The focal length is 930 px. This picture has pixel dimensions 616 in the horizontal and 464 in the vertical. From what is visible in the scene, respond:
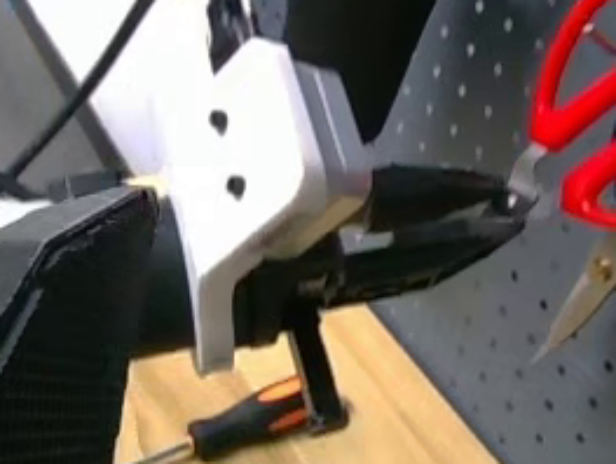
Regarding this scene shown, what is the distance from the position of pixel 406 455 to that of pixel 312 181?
0.325 m

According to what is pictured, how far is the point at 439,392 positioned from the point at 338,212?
0.381 meters

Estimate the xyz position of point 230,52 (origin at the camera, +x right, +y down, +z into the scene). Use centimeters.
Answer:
(-2.3, -5.4, 27.4)

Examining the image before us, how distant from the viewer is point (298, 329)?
30.7 cm

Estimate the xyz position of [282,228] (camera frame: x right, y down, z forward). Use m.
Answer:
(-0.006, -0.001, 0.246)

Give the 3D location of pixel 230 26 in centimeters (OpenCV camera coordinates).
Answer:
(-2.3, -6.3, 28.2)

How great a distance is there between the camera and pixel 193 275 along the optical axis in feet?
0.880

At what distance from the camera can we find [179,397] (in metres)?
0.554

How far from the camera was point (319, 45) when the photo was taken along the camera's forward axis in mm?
438

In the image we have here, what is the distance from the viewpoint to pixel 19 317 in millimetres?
75

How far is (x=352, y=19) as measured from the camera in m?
0.419

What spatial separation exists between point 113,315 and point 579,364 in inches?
16.75

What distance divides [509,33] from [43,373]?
418mm

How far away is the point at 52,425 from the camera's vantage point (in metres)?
0.078

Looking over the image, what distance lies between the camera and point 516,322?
1.715 ft

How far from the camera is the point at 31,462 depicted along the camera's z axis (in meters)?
0.075
